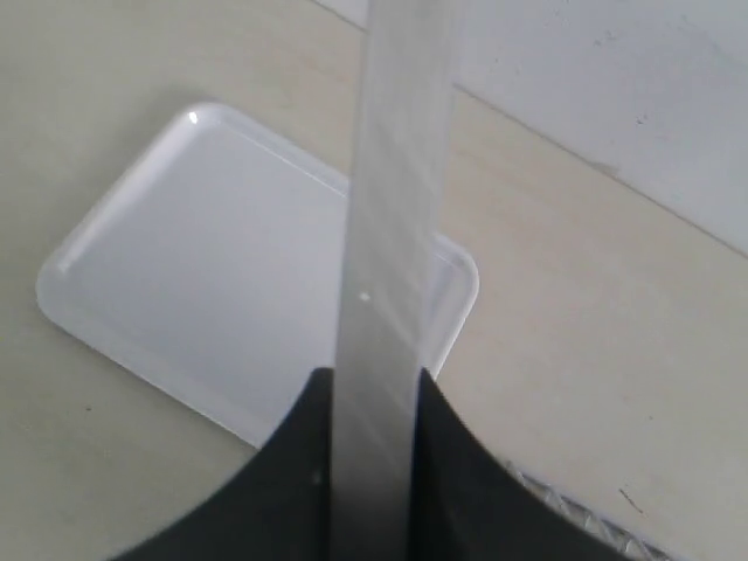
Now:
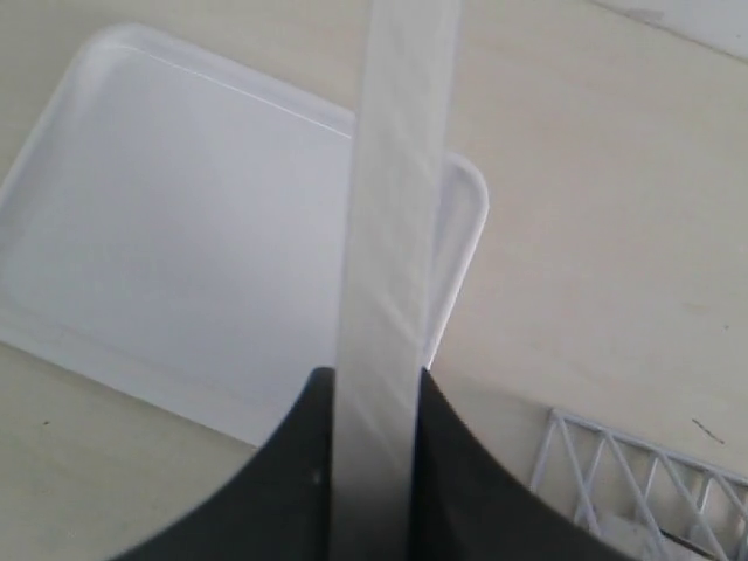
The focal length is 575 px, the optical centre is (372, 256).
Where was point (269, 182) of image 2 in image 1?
[308, 242]
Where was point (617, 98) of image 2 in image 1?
[581, 226]
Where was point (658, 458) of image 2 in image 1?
[591, 515]
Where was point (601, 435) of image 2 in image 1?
[548, 490]
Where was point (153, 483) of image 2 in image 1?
[173, 476]
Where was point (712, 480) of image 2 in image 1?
[631, 541]
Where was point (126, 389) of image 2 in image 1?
[165, 391]
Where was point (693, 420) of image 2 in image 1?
[620, 489]
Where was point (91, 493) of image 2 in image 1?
[117, 477]
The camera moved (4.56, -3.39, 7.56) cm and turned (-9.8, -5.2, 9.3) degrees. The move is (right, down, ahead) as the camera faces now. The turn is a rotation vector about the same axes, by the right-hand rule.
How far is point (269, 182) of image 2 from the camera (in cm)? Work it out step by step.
In image 1: (308, 242)
Lens distortion: small
With the camera's turn undone = (308, 242) rotated by (9.8, 5.2, -9.3) degrees = (350, 149)
Disparity in x = 350 − 269 = 81 px
Pixels from centre = 350 − 372 = -22 px
Depth = (focal length × move right − pixels from centre × move ahead) ÷ disparity = (575 × 4.56 − (-22) × 7.56) ÷ 81 = (2622 − (-166.32)) ÷ 81 = 2788.32 ÷ 81 = 34.4 cm
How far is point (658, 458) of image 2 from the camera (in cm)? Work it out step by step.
In image 1: (591, 515)
Lens distortion: small
With the camera's turn undone = (591, 515) rotated by (9.8, 5.2, -9.3) degrees = (670, 371)
Disparity in y = 371 − 458 = -87 px
Pixels from centre = 371 − 256 = 115 px
Depth = (focal length × move down − pixels from centre × move ahead) ÷ disparity = (575 × (-3.39) − 115 × 7.56) ÷ (-87) = (-1949.25 − 869.4) ÷ (-87) = -2818.65 ÷ (-87) = 32.4 cm
